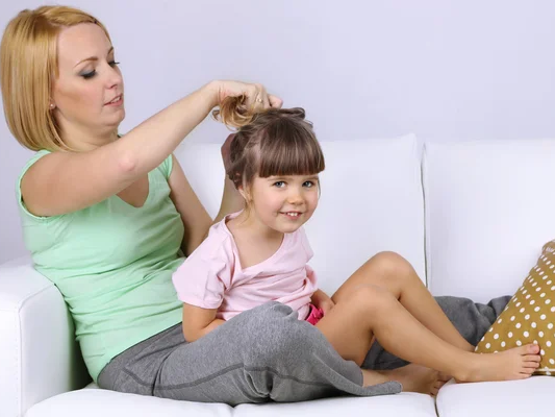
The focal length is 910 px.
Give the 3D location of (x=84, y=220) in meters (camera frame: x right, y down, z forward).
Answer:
(-0.41, 0.03, 1.96)

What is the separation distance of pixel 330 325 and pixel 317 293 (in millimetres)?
196

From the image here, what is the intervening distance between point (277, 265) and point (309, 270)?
0.16 m

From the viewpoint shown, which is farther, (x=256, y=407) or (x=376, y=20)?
(x=376, y=20)

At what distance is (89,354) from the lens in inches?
76.2

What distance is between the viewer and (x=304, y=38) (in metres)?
3.13

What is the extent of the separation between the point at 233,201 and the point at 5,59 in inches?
23.3

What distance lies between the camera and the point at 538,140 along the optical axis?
7.72 ft

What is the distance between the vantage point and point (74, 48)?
6.35 ft

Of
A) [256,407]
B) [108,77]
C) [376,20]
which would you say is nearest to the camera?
[256,407]

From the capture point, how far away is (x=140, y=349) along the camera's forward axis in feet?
6.24

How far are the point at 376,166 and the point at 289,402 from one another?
819 millimetres

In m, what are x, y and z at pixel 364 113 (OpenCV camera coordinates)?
(0.31, -0.33, 3.17)

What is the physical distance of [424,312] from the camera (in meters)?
2.00

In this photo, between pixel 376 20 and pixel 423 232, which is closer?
pixel 423 232

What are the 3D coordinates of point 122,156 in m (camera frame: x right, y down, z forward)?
(-0.30, -0.10, 1.75)

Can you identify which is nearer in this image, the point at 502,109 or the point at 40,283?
the point at 40,283

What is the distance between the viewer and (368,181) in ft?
7.57

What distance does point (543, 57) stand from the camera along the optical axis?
3081mm

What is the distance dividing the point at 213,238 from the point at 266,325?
0.36 m

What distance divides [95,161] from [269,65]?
1.45m

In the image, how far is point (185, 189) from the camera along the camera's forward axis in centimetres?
224

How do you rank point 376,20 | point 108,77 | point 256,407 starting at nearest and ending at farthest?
point 256,407, point 108,77, point 376,20
